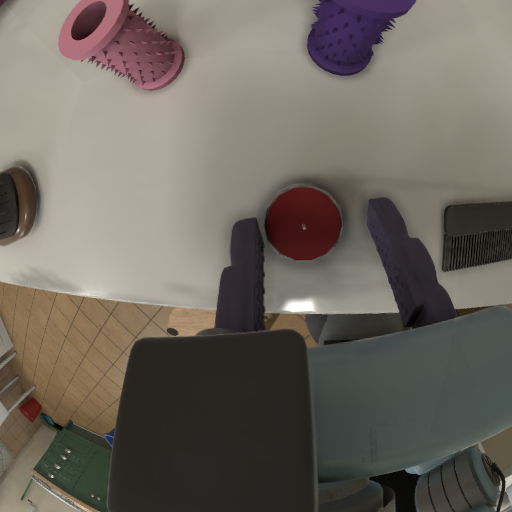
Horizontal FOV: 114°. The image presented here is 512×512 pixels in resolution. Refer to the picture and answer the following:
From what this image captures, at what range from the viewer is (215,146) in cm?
12.4

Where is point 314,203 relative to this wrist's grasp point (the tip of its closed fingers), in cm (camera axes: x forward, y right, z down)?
(-0.5, 2.4, -1.1)

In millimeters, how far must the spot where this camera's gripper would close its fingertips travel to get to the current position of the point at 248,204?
21

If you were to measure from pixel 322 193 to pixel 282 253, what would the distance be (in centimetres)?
3.4

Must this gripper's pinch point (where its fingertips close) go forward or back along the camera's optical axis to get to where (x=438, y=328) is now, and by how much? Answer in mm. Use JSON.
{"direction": "back", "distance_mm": 69}

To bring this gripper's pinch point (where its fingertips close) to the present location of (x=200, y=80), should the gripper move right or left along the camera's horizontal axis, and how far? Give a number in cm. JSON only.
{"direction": "left", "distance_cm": 3.2}

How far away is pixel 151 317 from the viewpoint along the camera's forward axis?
1.260 meters

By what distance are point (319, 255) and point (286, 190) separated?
34 millimetres

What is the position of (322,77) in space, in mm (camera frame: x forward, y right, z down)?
(105, 34, -90)

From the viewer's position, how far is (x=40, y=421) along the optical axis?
7.252 feet

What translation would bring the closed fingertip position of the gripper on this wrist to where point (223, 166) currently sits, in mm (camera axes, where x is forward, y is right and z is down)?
(8, -19, -34)

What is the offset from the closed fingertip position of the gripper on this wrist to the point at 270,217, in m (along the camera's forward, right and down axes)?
(-0.001, 0.004, -0.005)

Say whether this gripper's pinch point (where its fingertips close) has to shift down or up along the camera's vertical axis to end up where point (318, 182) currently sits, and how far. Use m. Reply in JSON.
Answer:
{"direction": "up", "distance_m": 0.025}

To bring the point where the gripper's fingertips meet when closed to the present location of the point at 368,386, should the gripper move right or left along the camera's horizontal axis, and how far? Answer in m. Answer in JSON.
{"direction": "right", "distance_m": 0.021}

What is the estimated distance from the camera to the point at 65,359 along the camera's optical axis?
61.63 inches

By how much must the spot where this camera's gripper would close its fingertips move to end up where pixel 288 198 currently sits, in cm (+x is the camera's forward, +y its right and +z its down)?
(-0.5, 1.2, -1.4)

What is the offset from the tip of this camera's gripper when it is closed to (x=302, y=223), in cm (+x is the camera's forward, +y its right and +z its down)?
(-0.2, 1.9, -0.3)

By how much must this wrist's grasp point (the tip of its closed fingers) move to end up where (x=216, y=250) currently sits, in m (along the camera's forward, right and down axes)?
(0.024, -0.025, 0.009)

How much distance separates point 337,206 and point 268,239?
0.036 metres

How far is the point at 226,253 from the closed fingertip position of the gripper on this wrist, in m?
0.032
